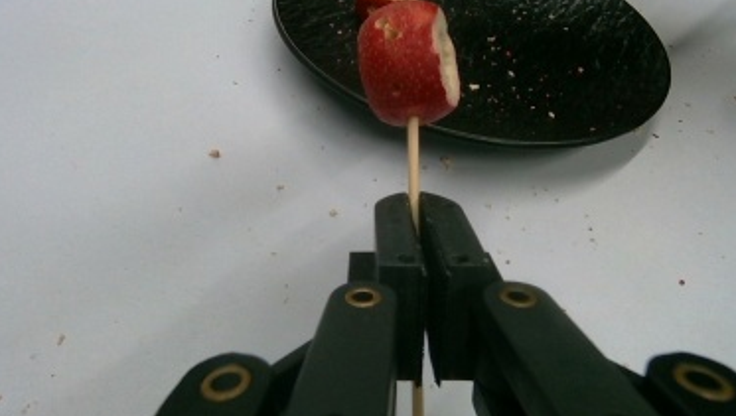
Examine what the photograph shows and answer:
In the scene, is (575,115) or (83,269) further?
(575,115)

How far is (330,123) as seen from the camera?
195 mm

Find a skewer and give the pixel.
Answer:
(411, 154)

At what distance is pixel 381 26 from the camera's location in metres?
0.10

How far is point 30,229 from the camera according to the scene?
147mm

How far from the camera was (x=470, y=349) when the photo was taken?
0.08 meters

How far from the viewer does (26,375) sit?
12.0 cm

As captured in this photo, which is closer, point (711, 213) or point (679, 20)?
point (711, 213)

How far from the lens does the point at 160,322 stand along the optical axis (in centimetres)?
13.3

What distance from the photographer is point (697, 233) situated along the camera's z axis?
178 mm

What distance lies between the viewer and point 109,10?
0.23m

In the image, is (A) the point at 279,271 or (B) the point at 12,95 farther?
(B) the point at 12,95

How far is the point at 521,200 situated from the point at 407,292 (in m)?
0.12

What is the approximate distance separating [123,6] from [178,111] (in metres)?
0.10

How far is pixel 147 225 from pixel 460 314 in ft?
0.40

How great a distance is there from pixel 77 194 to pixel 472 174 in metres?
0.15

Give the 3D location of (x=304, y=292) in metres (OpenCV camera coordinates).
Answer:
(-0.021, 0.028, 0.144)

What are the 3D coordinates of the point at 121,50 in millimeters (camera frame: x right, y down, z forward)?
(-123, -79, 212)
